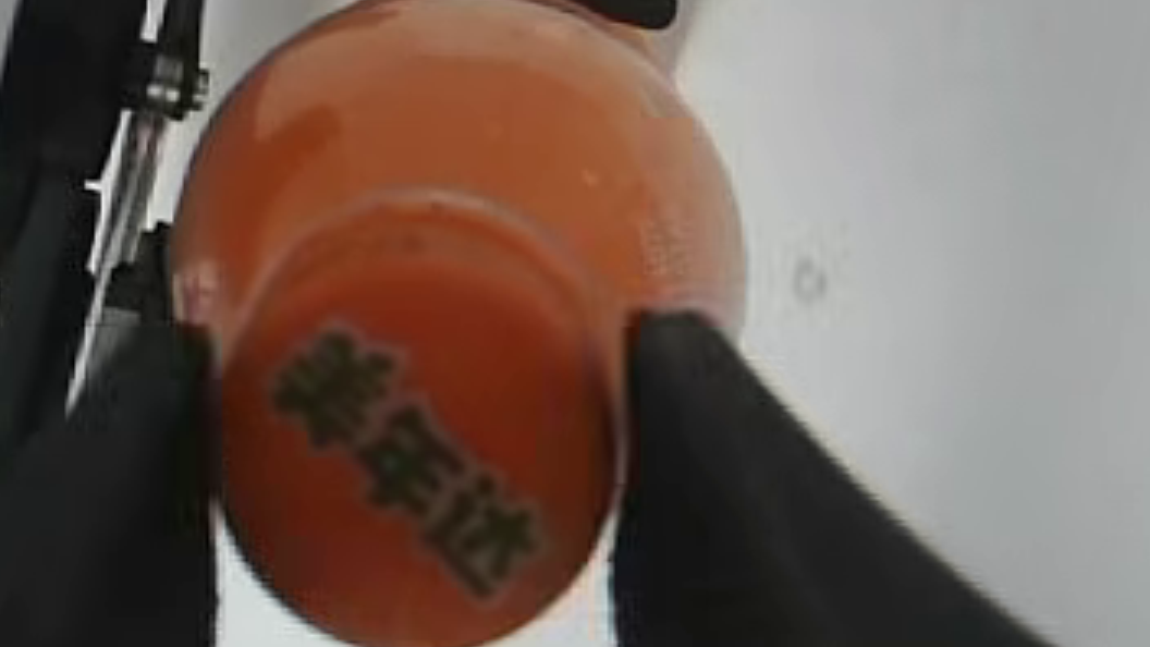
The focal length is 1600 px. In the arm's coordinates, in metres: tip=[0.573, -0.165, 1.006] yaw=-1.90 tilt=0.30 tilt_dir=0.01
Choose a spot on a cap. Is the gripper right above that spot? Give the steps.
Cap: at (416, 481)
Spot straight below the gripper: (423, 447)
Offset right in the image ≈ 0.001 m
Offset up in the image ≈ 0.001 m
Image right, in the arm's axes = (cos(yaw), sin(yaw)) = (cos(-1.90), sin(-1.90)) = (-0.323, -0.946)
Image up, in the arm's axes = (-sin(yaw), cos(yaw)) = (0.946, -0.323)
Move = offset right * image right + offset up * image up = 0.001 * (-0.323, -0.946) + 0.001 * (0.946, -0.323) = (0.001, -0.001) m
Goal = tip + move = (0.573, -0.165) + (0.001, -0.001) = (0.574, -0.166) m
Length of the move = sqrt(0.001^2 + (-0.001)^2) = 0.001 m
Lined up (within 0.02 m)? 0.001 < 0.02, so yes
